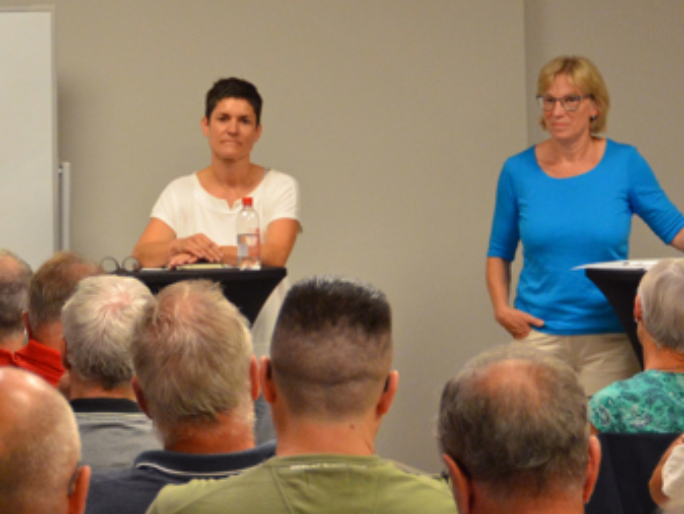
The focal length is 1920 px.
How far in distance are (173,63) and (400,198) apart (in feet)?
3.31

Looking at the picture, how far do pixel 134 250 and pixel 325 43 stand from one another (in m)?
1.14

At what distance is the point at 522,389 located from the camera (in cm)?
237

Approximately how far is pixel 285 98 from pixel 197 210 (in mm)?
739

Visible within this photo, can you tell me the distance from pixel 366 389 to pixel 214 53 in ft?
14.8

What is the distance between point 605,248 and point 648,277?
2.32 meters

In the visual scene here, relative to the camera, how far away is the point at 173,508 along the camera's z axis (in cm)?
264

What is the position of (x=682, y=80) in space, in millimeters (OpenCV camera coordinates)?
(1320, -689, 7594)

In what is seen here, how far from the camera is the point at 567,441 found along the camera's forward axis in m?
2.36

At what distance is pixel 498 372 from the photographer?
2381 mm

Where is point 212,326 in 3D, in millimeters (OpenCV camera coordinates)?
(-207, 110, 3056)

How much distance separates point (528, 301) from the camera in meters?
6.73

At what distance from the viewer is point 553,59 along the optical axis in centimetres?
704

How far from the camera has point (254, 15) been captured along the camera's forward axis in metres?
7.20

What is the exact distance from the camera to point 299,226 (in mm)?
6878

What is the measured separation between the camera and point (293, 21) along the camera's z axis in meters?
7.23

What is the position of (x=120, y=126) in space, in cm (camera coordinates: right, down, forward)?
(-82, -48, 710)

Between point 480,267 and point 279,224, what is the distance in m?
1.15
